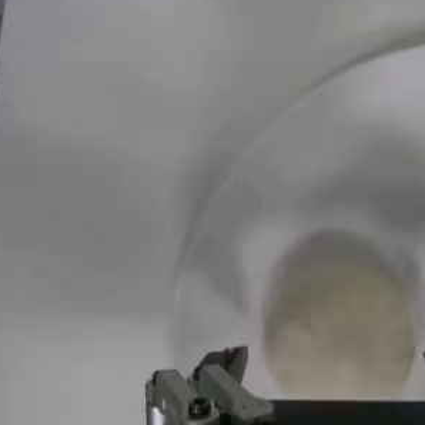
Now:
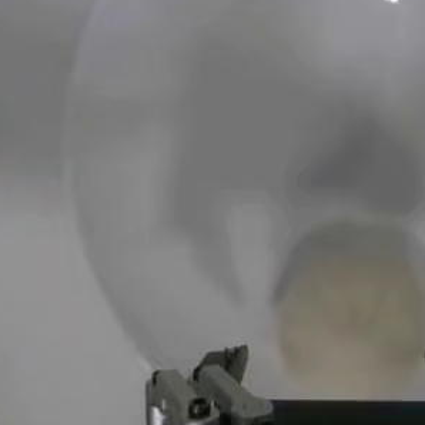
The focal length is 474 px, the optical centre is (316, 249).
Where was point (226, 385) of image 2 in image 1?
on the gripper
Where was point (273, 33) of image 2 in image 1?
[360, 219]
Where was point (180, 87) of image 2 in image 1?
[271, 270]
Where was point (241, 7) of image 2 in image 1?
[332, 197]
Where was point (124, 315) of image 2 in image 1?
out of view
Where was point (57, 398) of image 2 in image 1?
out of view
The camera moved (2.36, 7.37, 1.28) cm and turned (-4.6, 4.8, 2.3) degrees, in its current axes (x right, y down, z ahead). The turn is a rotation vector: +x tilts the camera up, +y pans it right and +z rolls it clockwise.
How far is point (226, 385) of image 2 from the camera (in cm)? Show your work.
Same point in image 1: it moves with the camera, so can't triangulate
Estimated depth ≈ 16.4 cm
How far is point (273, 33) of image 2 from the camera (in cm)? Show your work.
Same point in image 1: (360, 219)
Lens distortion: small
Without the rotation = (360, 219) rotated by (4.6, -4.8, -2.3) degrees = (318, 180)
Parallax in y = 180 - 33 = 147 px
Pixels from centre = 180 - 249 = -69 px
Depth = (focal length · move down - pixels from centre · move ahead) / parallax = (474 · 7.37 - (-69) · 1.28) / 147 = (3493.38 - (-88.32)) / 147 = 3581.7 / 147 = 24.4 cm
